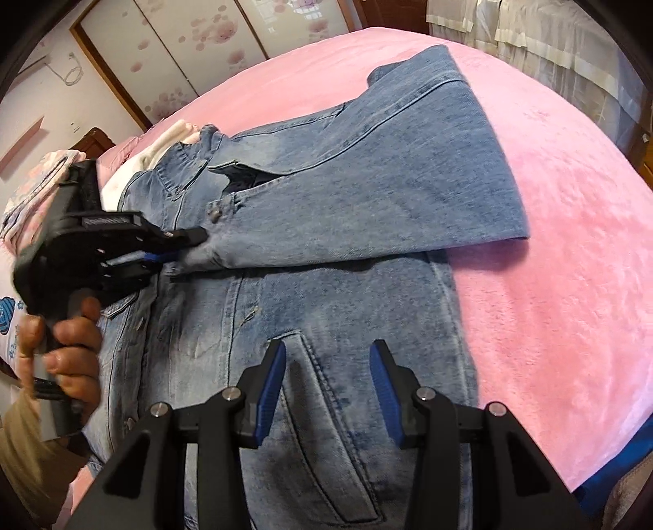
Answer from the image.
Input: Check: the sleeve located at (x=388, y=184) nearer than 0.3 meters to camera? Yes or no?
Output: Yes.
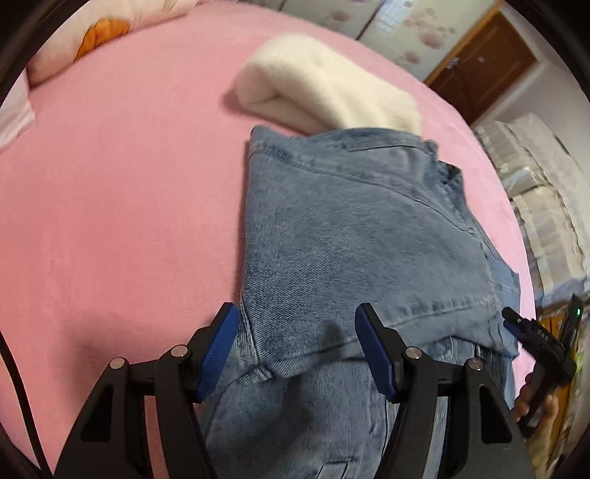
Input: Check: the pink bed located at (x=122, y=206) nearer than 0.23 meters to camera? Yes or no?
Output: Yes.
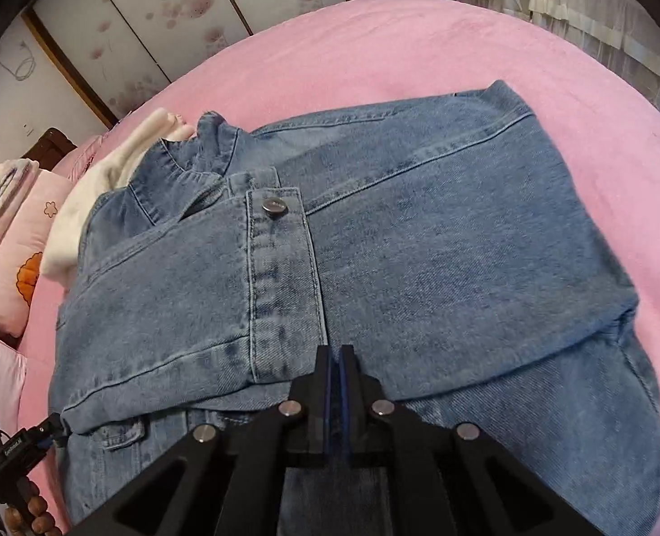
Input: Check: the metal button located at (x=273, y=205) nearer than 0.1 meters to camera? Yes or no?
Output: No.
